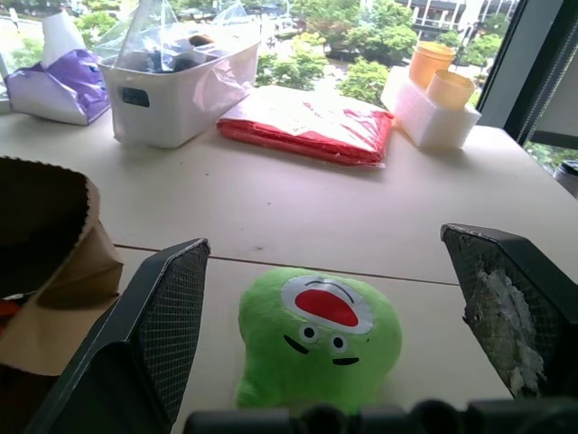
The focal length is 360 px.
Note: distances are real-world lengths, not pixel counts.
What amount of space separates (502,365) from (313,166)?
37.7 centimetres

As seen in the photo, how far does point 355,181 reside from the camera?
0.426 meters

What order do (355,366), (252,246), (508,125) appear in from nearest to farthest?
(355,366)
(252,246)
(508,125)

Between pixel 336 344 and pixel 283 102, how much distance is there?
0.404 m

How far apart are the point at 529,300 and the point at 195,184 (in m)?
0.338

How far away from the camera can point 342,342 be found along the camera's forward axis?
0.621 ft

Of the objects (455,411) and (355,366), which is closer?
(455,411)

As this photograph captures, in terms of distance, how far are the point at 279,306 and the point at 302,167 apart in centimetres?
26.4

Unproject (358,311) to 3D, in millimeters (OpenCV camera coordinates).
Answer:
(43, 55, 206)

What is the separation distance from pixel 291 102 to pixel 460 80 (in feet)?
0.843

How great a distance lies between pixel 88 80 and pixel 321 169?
35.3cm

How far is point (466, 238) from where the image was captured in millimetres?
88

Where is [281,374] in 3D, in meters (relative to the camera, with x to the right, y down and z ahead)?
(-0.002, 0.081, 0.183)

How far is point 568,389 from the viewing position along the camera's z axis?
59 millimetres

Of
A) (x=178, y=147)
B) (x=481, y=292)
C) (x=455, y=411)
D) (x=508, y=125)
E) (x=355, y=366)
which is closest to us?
(x=455, y=411)

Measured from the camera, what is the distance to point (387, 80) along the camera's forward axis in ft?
2.046

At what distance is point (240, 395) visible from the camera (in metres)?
0.189

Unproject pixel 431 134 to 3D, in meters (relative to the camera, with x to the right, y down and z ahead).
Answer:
(0.211, -0.120, 0.510)

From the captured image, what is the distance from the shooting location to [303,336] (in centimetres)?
18.4

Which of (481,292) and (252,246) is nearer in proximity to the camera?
(481,292)

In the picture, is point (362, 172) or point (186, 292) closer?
point (186, 292)

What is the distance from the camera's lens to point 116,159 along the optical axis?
39.0 centimetres

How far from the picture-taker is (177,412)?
0.071m
